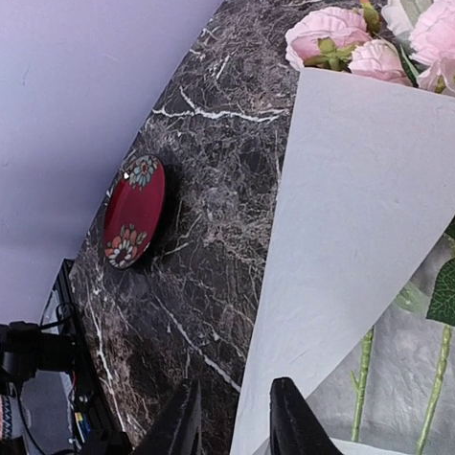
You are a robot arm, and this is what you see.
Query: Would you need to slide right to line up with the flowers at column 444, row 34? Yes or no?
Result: Yes
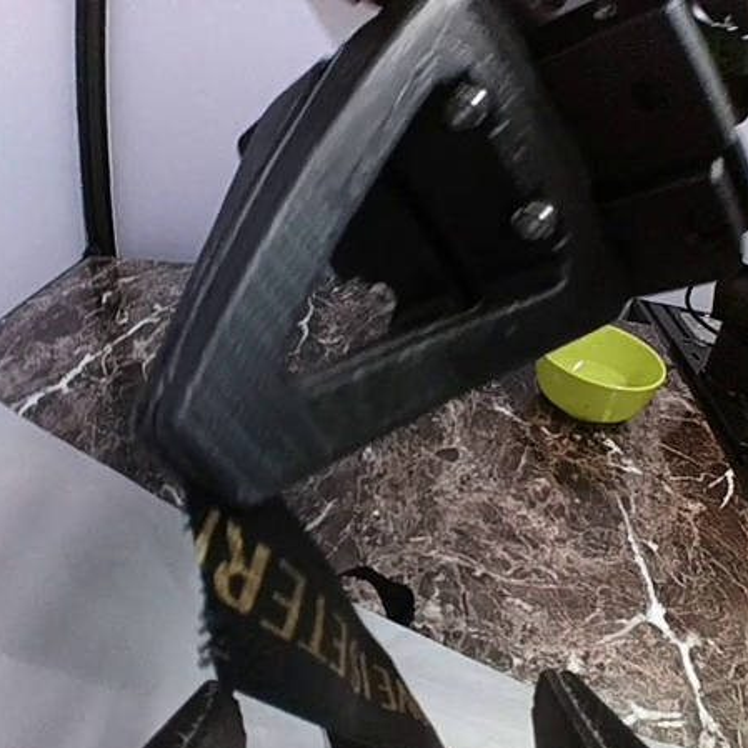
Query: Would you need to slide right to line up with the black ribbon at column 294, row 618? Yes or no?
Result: No
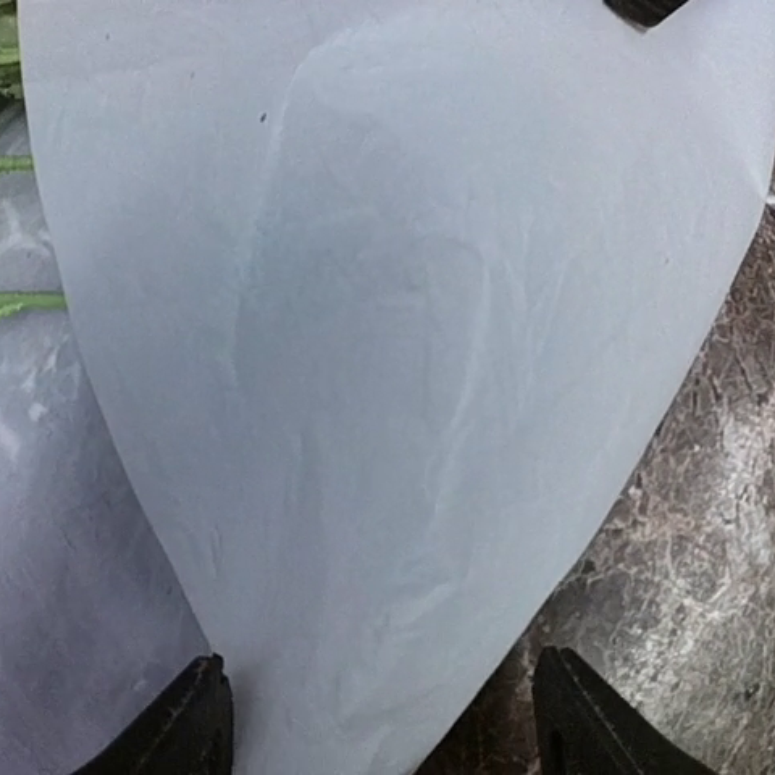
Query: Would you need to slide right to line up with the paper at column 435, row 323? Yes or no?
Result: Yes
